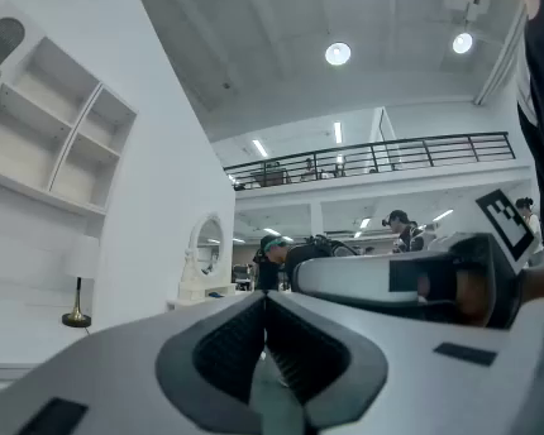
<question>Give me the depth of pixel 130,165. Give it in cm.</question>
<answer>Estimated at 105.3 cm.</answer>
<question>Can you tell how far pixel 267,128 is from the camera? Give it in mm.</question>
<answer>Its depth is about 5131 mm.</answer>
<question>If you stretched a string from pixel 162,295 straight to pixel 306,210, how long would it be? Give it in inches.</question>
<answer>That's roughly 140.9 in.</answer>
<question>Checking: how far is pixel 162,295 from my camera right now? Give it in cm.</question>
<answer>It's about 127.1 cm away.</answer>
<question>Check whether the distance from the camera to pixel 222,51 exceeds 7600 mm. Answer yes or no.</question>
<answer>No.</answer>
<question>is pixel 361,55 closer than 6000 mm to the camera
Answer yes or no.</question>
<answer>Yes.</answer>
